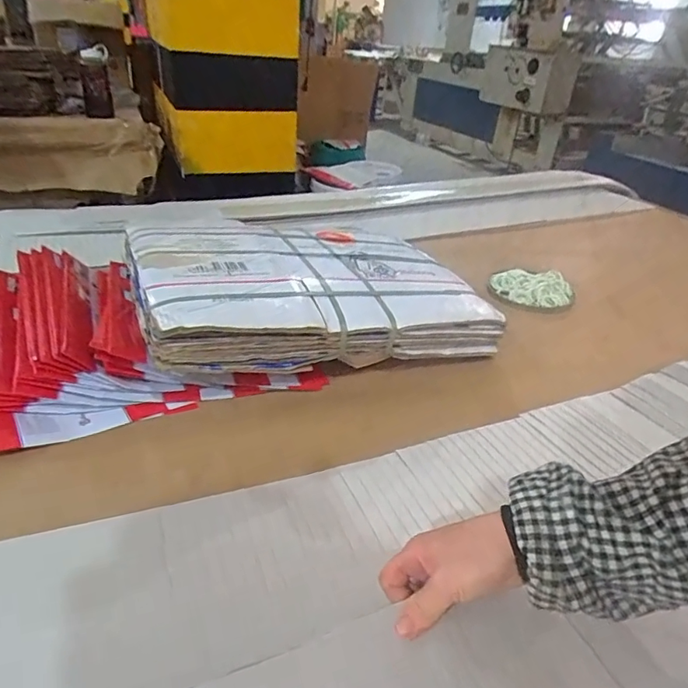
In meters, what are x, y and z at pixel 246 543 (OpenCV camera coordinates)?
(-0.089, 0.182, 0.464)

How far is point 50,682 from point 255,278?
459 mm

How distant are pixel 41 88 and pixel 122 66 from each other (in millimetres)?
450

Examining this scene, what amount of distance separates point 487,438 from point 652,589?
293 mm

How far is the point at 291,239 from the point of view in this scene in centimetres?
83.8

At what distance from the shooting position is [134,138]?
144.5cm

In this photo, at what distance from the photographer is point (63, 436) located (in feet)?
1.857

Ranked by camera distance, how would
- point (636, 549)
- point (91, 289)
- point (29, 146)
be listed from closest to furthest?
point (636, 549) → point (91, 289) → point (29, 146)

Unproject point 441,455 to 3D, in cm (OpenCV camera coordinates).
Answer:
(11.2, 13.0, 59.2)

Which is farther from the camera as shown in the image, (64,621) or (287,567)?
(287,567)

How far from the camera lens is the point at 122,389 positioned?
2.018 feet

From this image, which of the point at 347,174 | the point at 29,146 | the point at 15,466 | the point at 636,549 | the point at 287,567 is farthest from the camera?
the point at 347,174

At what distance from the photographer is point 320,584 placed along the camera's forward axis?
0.440 metres

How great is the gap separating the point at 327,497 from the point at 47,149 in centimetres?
137.3

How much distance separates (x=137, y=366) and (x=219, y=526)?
0.762 ft

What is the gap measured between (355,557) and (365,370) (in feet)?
1.016

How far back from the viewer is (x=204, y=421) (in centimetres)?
61.0

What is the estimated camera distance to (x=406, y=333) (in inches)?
27.11

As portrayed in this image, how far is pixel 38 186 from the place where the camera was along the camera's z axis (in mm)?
1529

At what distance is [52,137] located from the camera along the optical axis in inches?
53.72

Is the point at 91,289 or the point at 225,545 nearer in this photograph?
the point at 225,545

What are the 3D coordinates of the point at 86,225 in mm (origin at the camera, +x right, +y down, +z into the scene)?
(-537, -246, 1058)

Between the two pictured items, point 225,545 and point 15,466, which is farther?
point 15,466
